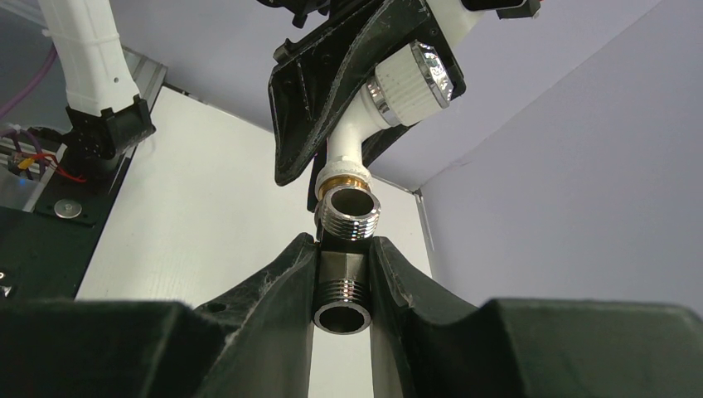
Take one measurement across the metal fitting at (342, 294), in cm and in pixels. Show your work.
True span ≈ 2.7 cm
Opposite edges: (342, 253), (342, 334)
Apparent span = 334 − 253 = 81 px
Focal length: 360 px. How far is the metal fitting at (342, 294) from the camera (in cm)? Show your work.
Depth = focal length × true span / apparent span = 360 × 2.7 / 81 = 12.0 cm
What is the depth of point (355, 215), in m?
0.136
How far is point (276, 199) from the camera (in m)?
0.730
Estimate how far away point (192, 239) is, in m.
0.577
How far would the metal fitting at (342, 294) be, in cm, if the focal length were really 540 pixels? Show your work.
Depth = focal length × true span / apparent span = 540 × 2.7 / 81 = 18.0 cm
